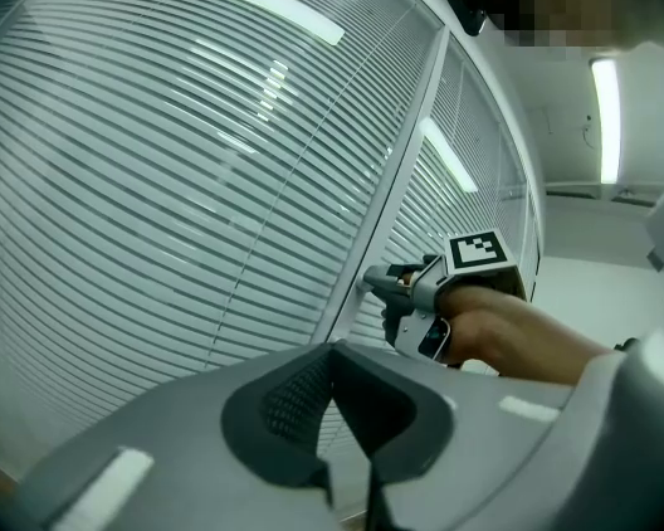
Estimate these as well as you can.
Need depth of the spot at (425, 298) from the camera. Tell me briefly.
Looks like 17.0 cm.
Say the depth of the spot at (316, 101). Tell me briefly.
About 26.0 cm.
Depth check: which is nearer the camera, the spot at (467, 337) or the spot at (208, 325)? Tell me briefly.
the spot at (467, 337)
